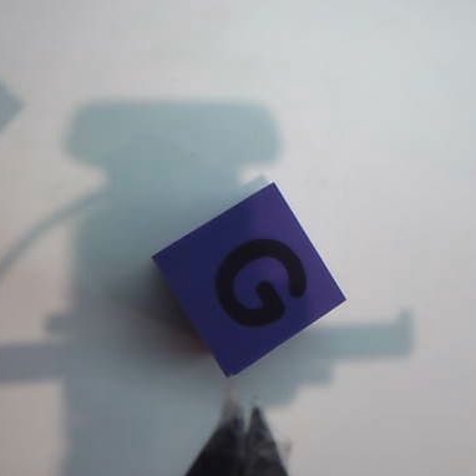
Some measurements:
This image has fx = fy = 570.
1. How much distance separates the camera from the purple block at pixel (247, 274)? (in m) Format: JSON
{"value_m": 0.200}
